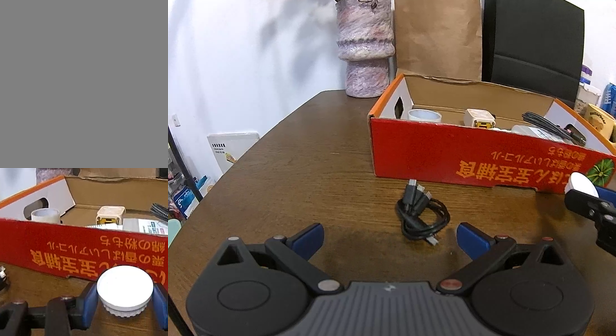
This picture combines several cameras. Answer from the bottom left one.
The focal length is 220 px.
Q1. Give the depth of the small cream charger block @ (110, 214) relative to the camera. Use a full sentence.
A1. Along the camera's viewing axis, the small cream charger block @ (110, 214) is 32.9 centimeters out.

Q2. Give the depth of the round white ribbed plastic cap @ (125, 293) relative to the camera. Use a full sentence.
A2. Along the camera's viewing axis, the round white ribbed plastic cap @ (125, 293) is 14.1 centimeters out.

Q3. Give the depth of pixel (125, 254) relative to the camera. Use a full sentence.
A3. Along the camera's viewing axis, pixel (125, 254) is 20.1 centimeters out.

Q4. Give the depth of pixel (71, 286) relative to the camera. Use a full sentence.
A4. Along the camera's viewing axis, pixel (71, 286) is 24.5 centimeters out.

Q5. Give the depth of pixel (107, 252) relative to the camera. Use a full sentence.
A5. Along the camera's viewing axis, pixel (107, 252) is 20.9 centimeters out.

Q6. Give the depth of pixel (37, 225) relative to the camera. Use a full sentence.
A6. Along the camera's viewing axis, pixel (37, 225) is 23.0 centimeters out.

